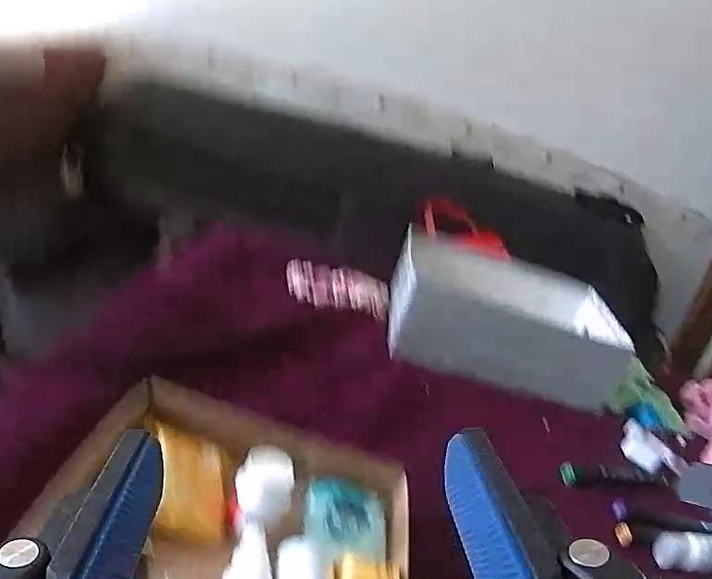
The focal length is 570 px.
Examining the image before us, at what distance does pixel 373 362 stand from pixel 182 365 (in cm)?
20.5

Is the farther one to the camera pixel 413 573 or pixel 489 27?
pixel 489 27

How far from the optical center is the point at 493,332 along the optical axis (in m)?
0.602

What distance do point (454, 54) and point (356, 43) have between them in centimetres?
30.9

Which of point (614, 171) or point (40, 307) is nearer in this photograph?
point (40, 307)

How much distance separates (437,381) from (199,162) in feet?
3.864

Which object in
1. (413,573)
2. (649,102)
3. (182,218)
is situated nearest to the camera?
(413,573)

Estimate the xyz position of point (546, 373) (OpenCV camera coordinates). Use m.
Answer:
(0.218, 0.094, 0.617)

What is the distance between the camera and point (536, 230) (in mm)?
1608

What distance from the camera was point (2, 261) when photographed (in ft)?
3.533

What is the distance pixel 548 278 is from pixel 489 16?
1.195 meters

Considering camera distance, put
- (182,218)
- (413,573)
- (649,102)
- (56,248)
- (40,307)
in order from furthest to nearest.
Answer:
(649,102), (182,218), (56,248), (40,307), (413,573)

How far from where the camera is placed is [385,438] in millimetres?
475

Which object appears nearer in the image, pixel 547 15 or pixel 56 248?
pixel 56 248

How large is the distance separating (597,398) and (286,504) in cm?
45.2

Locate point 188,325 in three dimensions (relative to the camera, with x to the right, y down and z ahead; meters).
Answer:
(-0.158, 0.034, 0.521)

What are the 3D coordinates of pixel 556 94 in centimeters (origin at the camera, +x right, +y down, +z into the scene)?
(65.4, -62.1, 166.9)

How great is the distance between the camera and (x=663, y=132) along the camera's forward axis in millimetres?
1676

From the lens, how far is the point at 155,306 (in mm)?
536

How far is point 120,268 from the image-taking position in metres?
1.351

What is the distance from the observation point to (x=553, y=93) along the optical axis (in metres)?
1.670

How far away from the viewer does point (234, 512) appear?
0.325 metres

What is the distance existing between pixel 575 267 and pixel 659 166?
53.7 cm
